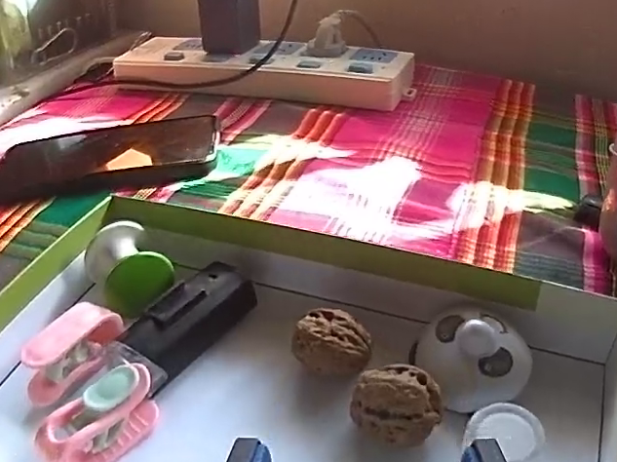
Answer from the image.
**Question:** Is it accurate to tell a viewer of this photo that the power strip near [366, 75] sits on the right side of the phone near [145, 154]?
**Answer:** yes

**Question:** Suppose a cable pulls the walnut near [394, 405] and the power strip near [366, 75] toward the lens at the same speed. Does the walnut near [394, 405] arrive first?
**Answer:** yes

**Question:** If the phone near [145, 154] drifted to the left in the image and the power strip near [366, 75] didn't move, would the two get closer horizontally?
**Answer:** no

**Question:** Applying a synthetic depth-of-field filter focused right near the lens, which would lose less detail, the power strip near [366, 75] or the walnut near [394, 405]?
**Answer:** the walnut

